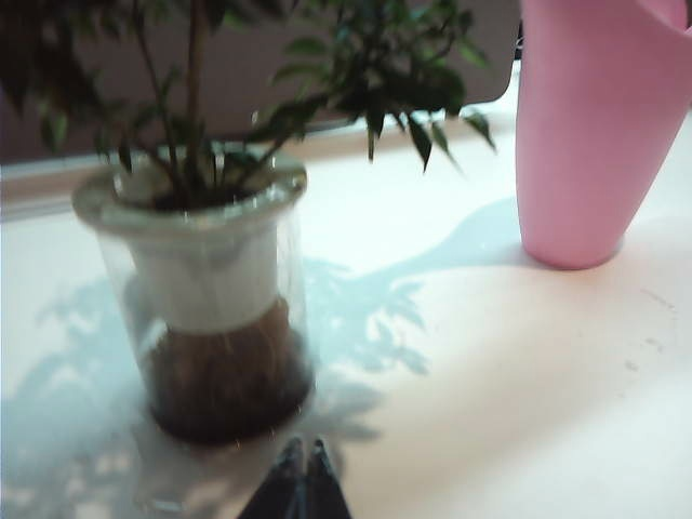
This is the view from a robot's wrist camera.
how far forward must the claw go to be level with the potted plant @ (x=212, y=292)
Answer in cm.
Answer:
~13.2 cm
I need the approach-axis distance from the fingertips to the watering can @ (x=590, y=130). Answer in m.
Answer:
~0.285 m
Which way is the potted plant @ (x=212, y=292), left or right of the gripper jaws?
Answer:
Left
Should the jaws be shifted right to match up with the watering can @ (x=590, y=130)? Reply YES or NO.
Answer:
YES
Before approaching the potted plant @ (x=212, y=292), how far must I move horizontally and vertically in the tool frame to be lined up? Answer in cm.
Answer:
Left: 6.0 cm, then down: 4.7 cm
